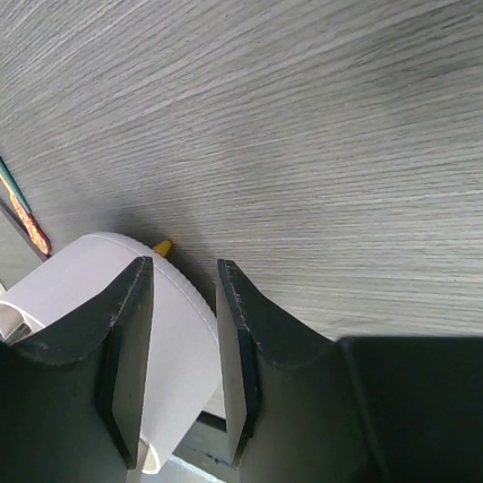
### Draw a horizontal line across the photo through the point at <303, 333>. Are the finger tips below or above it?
Above.

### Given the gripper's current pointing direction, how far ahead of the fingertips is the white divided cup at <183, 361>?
Roughly 0.016 m.

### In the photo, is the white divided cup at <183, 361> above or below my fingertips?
Below.

